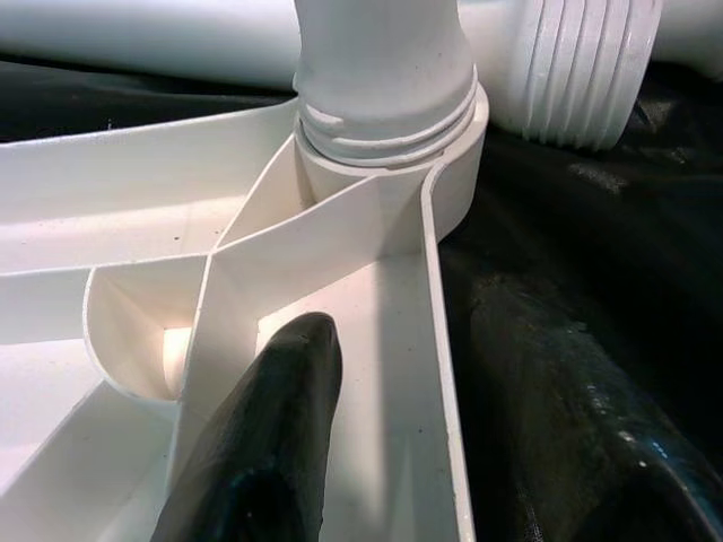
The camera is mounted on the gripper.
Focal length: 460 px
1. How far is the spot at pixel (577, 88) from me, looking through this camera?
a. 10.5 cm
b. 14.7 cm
b
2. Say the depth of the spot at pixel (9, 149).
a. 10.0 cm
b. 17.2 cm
b
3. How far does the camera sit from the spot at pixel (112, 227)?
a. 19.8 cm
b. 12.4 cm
a
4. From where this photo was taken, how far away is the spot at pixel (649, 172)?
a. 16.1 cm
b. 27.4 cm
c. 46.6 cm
a
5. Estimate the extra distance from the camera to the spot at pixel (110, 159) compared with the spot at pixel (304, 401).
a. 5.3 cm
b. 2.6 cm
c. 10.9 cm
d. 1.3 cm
c
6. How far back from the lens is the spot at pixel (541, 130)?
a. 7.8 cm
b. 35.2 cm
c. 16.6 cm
c
